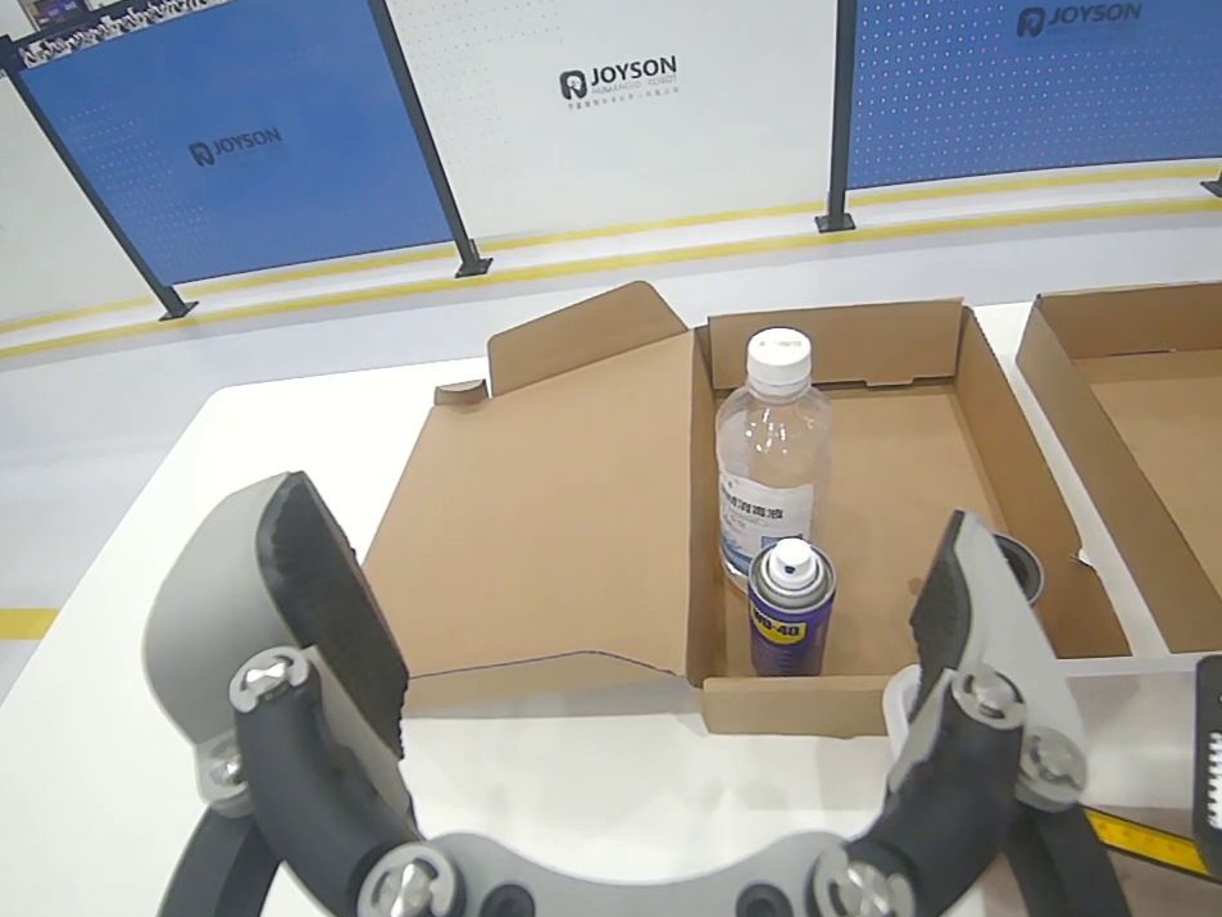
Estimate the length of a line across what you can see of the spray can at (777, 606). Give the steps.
Actual span ≈ 4.0 cm
Opposite edges: (749, 606), (831, 606)
Span in pixels = 831 - 749 = 82 px
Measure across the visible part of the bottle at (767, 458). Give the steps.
Actual span ≈ 5.7 cm
Opposite edges: (717, 458), (827, 458)
Span in pixels = 827 - 717 = 110 px
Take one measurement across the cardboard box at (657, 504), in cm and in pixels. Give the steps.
Actual span ≈ 48.7 cm
Opposite edges: (397, 489), (1075, 530)
Span in pixels = sqrt((1075 - 397)^2 + (530 - 489)^2) = 679 px
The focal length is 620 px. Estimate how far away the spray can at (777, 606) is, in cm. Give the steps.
Distance = focal length * actual span / span in pixels = 620 * 4.0 / 82 = 30.2 cm
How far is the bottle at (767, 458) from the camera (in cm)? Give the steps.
Distance = focal length * actual span / span in pixels = 620 * 5.7 / 110 = 32.1 cm
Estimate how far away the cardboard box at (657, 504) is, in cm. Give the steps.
Distance = focal length * actual span / span in pixels = 620 * 48.7 / 679 = 44.5 cm
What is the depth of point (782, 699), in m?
0.312
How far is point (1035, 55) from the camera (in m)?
1.929
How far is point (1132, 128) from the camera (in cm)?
206.6
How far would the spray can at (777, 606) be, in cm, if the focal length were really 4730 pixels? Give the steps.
Distance = focal length * actual span / span in pixels = 4730 * 4.0 / 82 = 230.7 cm
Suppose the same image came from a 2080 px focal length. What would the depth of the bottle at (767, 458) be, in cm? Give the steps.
Distance = focal length * actual span / span in pixels = 2080 * 5.7 / 110 = 107.8 cm
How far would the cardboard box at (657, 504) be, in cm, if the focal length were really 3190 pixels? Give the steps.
Distance = focal length * actual span / span in pixels = 3190 * 48.7 / 679 = 228.8 cm
